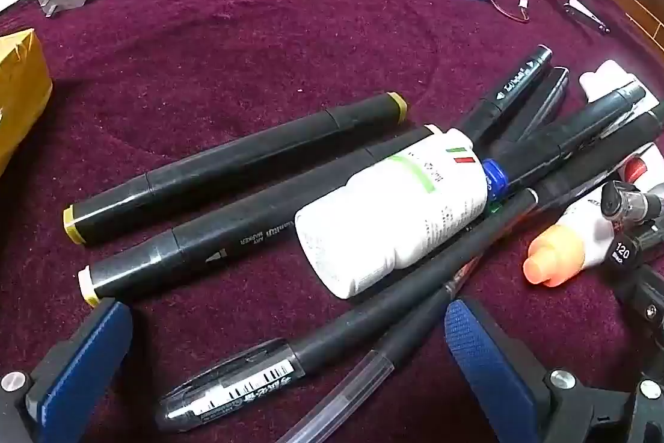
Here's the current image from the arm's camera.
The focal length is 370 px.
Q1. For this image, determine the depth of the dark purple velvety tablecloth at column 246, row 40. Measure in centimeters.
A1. approx. 20.3 cm

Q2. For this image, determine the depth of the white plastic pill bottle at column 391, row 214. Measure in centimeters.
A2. approx. 9.9 cm

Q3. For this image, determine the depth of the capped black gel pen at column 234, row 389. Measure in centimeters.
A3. approx. 8.8 cm

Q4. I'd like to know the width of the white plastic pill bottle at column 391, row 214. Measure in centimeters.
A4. approx. 3.1 cm

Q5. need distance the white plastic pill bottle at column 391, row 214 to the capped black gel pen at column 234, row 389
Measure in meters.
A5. approx. 0.063 m

